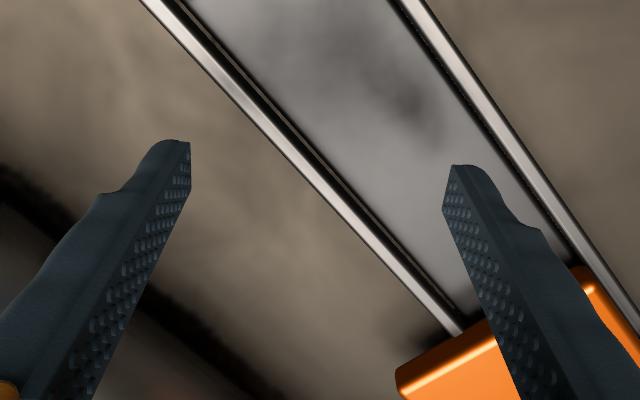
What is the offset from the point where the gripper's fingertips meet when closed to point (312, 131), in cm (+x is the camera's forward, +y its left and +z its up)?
(2.9, 0.3, 1.8)

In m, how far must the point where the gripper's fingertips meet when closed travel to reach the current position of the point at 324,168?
0.032

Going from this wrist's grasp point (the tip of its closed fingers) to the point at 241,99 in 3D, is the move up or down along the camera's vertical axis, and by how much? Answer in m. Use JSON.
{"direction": "up", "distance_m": 0.027}

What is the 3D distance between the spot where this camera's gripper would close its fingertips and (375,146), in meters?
0.040

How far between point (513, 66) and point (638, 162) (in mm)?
68

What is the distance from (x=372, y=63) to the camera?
185mm

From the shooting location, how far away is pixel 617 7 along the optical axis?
7.23 inches

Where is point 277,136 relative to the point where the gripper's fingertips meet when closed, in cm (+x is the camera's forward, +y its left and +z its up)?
(1.9, 1.5, 1.5)

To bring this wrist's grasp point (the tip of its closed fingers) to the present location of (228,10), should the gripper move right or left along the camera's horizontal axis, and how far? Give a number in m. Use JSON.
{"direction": "left", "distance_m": 0.031}

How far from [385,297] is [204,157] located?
10.3 cm

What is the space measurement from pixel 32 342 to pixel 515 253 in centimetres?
9.8

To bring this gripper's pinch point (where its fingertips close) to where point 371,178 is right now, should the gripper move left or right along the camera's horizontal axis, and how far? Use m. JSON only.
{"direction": "right", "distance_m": 0.020}

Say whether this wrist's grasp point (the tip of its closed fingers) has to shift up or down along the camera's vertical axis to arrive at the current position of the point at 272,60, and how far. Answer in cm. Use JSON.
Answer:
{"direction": "up", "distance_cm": 4.1}

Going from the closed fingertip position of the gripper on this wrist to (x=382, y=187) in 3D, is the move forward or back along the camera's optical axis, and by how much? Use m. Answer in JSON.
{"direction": "forward", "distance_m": 0.039}

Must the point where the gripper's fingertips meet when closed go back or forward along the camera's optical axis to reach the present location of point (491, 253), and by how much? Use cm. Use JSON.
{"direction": "back", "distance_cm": 4.2}

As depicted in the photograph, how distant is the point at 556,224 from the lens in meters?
0.207

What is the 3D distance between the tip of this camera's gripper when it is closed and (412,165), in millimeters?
50

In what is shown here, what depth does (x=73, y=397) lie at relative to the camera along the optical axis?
0.285 feet

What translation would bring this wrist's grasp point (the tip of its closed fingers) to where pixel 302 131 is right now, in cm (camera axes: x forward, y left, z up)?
(2.9, 0.7, 1.8)

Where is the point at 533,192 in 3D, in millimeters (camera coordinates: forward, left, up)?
(201, -82, 3)
